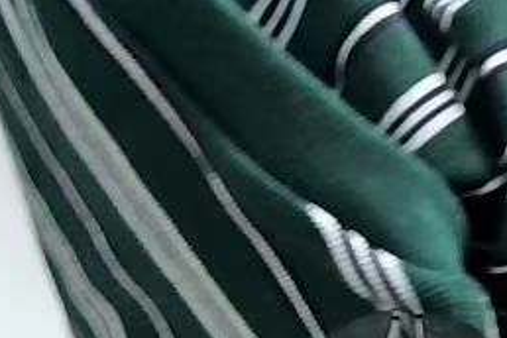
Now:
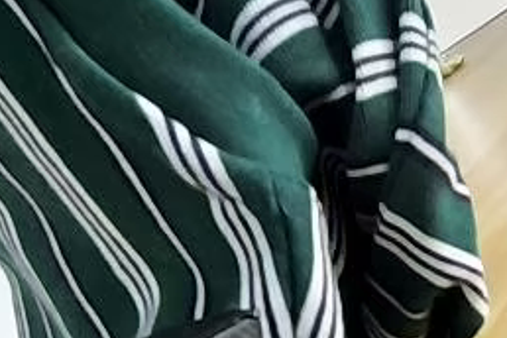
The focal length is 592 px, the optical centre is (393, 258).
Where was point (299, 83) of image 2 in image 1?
[453, 178]
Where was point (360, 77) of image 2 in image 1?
out of view
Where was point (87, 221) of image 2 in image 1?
[221, 332]
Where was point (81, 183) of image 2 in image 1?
[228, 295]
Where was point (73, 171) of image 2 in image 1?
[221, 283]
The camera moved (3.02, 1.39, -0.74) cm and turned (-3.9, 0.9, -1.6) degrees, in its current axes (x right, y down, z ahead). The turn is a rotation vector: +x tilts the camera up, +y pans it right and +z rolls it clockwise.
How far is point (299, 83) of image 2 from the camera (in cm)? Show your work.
Same point in image 1: (453, 178)
Lens distortion: small
Without the rotation = (453, 178) rotated by (3.9, -0.9, 1.6) degrees = (447, 138)
Parallax in x = 447 − 299 = 148 px
Pixels from centre = 447 − 393 = 54 px
Depth = (focal length × move right − pixels from centre × move ahead) ÷ parallax = (592 × 3.02 − 54 × (-0.74)) ÷ 148 = (1787.84 − (-39.96)) ÷ 148 = 1827.8 ÷ 148 = 12.3 cm
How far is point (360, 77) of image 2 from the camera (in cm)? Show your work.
Same point in image 1: out of view, so can't triangulate
Depth ≈ 12.0 cm
